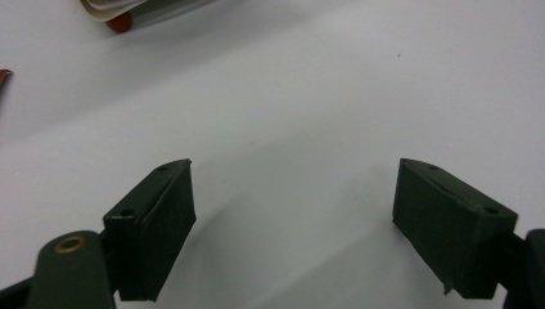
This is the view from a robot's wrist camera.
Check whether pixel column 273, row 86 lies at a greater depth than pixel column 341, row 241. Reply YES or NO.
YES.
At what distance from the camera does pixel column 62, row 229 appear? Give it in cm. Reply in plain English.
That's 11.1 cm.
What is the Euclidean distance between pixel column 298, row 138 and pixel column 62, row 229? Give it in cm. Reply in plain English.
I get 10.6 cm.
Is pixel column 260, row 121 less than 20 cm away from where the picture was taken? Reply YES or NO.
YES.
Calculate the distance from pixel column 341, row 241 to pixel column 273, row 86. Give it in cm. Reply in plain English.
Straight line: 8.8 cm.
